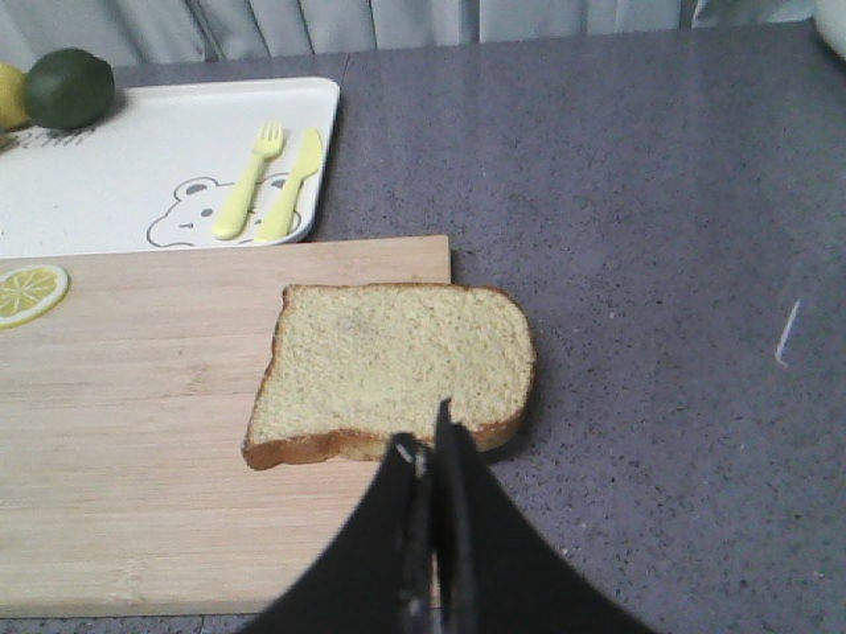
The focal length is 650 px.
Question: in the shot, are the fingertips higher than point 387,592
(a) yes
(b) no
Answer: (a) yes

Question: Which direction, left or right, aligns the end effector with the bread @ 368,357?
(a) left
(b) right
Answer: (a) left

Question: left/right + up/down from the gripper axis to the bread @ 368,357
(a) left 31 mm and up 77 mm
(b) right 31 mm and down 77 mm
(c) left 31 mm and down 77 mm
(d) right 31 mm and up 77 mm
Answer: (c) left 31 mm and down 77 mm

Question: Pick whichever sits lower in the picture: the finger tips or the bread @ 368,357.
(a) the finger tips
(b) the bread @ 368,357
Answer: (a) the finger tips

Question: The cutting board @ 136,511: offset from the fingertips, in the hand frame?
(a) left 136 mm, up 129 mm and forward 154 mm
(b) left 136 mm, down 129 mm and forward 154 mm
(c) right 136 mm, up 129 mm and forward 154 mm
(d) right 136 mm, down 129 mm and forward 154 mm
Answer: (b) left 136 mm, down 129 mm and forward 154 mm

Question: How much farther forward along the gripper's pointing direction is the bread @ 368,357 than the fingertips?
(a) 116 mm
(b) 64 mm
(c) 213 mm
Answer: (c) 213 mm

